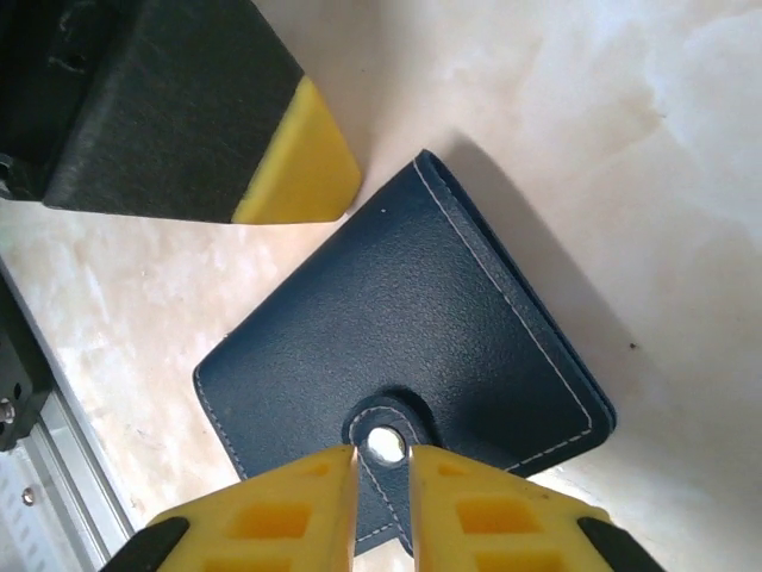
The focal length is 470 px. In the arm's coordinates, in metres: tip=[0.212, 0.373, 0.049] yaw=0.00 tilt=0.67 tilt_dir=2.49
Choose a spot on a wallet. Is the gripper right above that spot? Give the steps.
Wallet: pixel (408, 328)
Spot straight below the gripper: (429, 436)
Gap right in the image ≈ -0.006 m
Gap up in the image ≈ 0.026 m
Image right, in the arm's axes = (cos(yaw), sin(yaw)) = (cos(0.00), sin(0.00)) = (1.000, 0.000)
Image up, in the arm's axes = (-sin(yaw), cos(yaw)) = (0.000, 1.000)
Move = gap right · image right + gap up · image up = -0.006 · (1.000, 0.000) + 0.026 · (0.000, 1.000) = (-0.006, 0.026) m
Target = tip + move = (0.212, 0.373) + (-0.006, 0.026) = (0.206, 0.399) m
Distance to move = √((-0.006)² + 0.026²) = 0.027 m
Lined up (within 0.02 m)? 0.027 ≥ 0.02, so no
